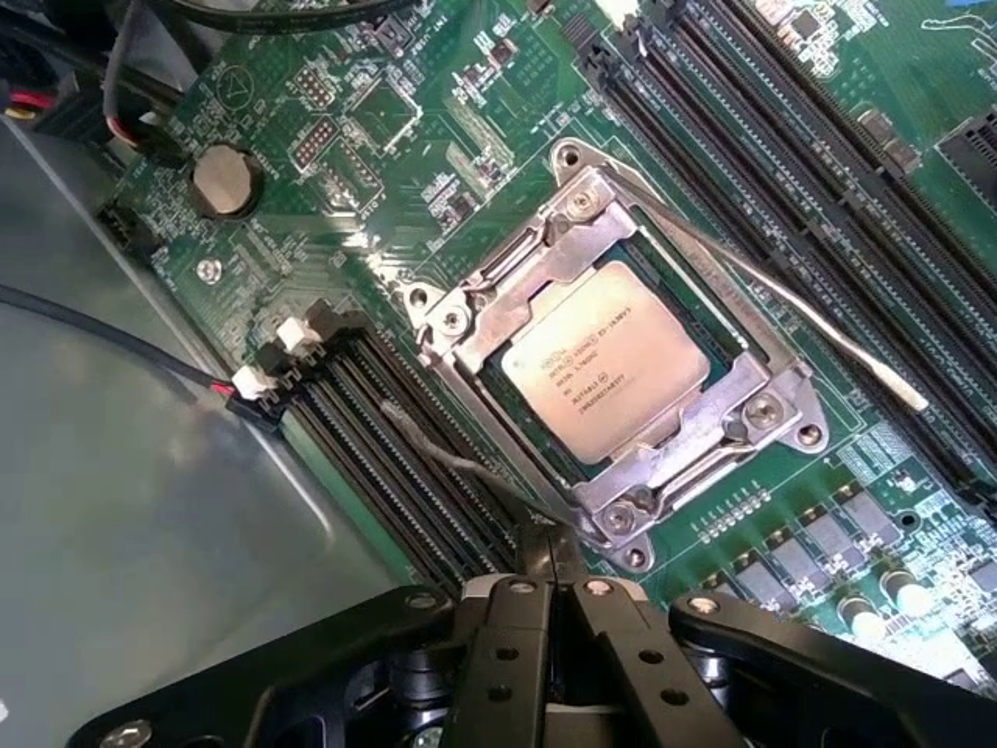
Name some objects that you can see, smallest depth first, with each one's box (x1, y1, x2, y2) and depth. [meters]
black memory slot: [703, 0, 997, 329]; 0.140 m
black memory slot: [580, 47, 980, 491]; 0.144 m
black memory slot: [640, 44, 997, 391]; 0.147 m
cylindrical capacitor: [880, 569, 935, 619]; 0.147 m
cylindrical capacitor: [838, 597, 886, 644]; 0.151 m
metal CPU socket: [502, 262, 710, 464]; 0.158 m
silver CPU processor: [402, 139, 829, 572]; 0.158 m
white cable connector: [277, 316, 322, 354]; 0.166 m
white cable connector: [232, 366, 277, 400]; 0.171 m
black cable: [0, 284, 232, 394]; 0.172 m
green motherboard: [115, 0, 997, 697]; 0.172 m
black memory slot: [349, 335, 520, 558]; 0.178 m
black memory slot: [330, 360, 514, 572]; 0.179 m
black memory slot: [310, 376, 492, 578]; 0.181 m
black memory slot: [291, 394, 461, 595]; 0.183 m
black cable: [0, 6, 182, 112]; 0.195 m

